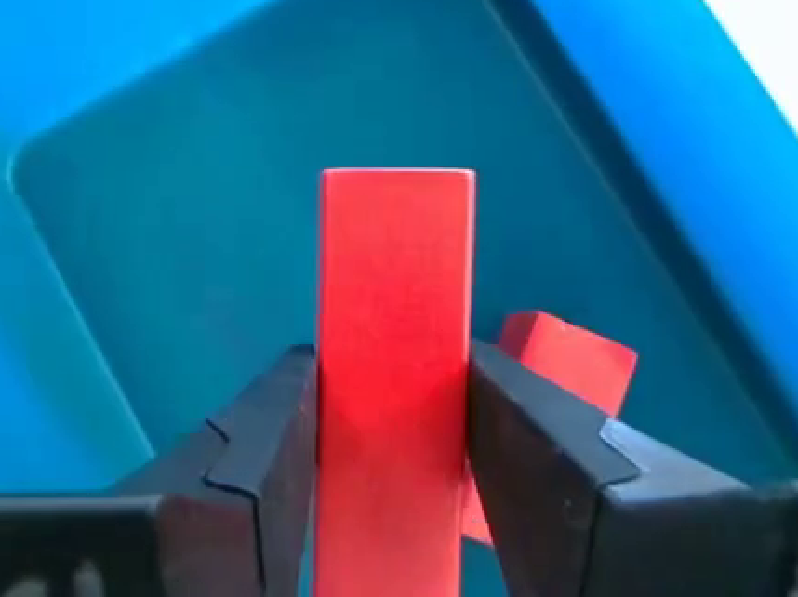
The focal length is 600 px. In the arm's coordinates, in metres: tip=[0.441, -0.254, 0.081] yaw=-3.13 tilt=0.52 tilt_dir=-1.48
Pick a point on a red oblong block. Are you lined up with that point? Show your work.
Red oblong block: at (397, 337)
Spot straight below the gripper: (391, 366)
Offset right in the image ~ 0.000 m
Offset up in the image ~ 0.005 m
Image right, in the arm's axes = (cos(yaw), sin(yaw)) = (cos(-3.13), sin(-3.13)) = (-1.000, -0.012)
Image up, in the arm's axes = (-sin(yaw), cos(yaw)) = (0.012, -1.000)
Move = offset right * image right + offset up * image up = 0.000 * (-1.000, -0.012) + 0.005 * (0.012, -1.000) = (0.000, -0.005) m
Target = tip + move = (0.441, -0.254) + (0.000, -0.005) = (0.441, -0.259) m
Distance to move = sqrt(0.000**2 + (-0.005)**2) = 0.005 m
Lined up (within 0.02 m)? 0.005 < 0.02, so yes
